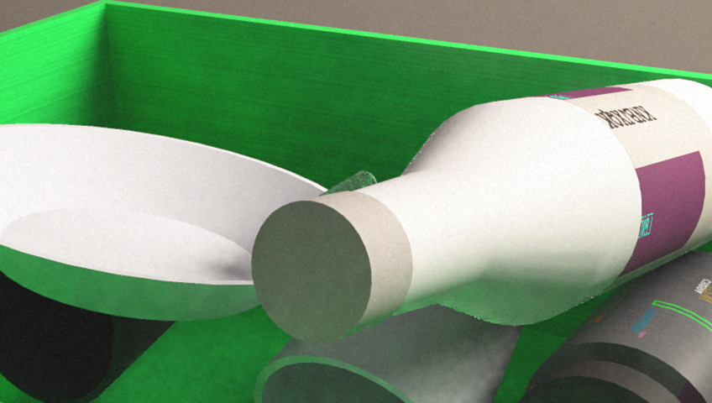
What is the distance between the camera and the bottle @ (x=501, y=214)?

0.317 m

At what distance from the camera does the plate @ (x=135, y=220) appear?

0.477 m

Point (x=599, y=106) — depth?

0.375 m

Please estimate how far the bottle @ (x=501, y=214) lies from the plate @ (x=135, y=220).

0.196 m

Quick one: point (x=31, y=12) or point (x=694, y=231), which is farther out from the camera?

point (x=31, y=12)

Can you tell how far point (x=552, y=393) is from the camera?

0.398 m

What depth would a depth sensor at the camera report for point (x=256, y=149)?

0.604 m

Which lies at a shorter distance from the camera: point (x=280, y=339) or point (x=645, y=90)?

point (x=645, y=90)

